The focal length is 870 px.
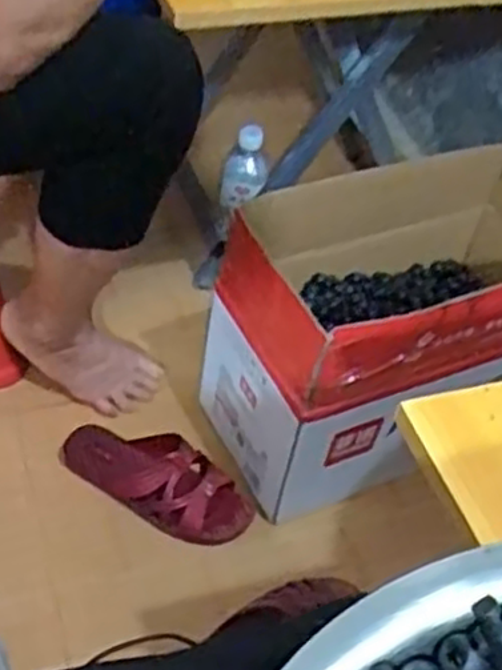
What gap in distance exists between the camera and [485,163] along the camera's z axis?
105.7 centimetres

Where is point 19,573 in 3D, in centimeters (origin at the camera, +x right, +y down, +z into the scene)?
(-25.8, 26.6, 94.4)

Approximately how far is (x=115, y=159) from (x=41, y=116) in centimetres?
8.7

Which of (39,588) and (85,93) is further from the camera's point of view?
(39,588)

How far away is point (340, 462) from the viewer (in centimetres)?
96.7

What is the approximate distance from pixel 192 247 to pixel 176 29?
51.6cm

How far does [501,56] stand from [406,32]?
0.29 meters

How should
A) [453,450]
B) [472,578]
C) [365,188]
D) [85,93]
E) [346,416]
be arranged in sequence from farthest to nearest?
[365,188] → [346,416] → [85,93] → [453,450] → [472,578]

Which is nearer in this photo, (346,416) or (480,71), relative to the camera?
(346,416)

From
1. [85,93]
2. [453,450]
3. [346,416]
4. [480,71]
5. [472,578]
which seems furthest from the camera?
[480,71]

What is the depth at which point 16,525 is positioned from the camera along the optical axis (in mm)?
981

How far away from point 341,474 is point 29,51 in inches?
21.49

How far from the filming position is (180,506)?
969mm

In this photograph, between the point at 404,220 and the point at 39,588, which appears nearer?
the point at 39,588

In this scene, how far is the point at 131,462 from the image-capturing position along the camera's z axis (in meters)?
0.99

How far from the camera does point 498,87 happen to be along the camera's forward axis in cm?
133.4

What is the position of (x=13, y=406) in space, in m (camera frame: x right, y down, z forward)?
(-0.301, 0.091, 1.086)

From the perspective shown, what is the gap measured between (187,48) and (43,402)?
1.655 feet

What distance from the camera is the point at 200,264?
1294 mm

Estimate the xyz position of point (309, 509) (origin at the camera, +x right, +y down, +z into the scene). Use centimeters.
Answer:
(6.7, 20.0, 99.3)

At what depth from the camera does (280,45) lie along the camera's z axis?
1.49m

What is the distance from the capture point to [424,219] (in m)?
1.08

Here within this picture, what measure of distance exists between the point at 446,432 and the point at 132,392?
68.0 cm
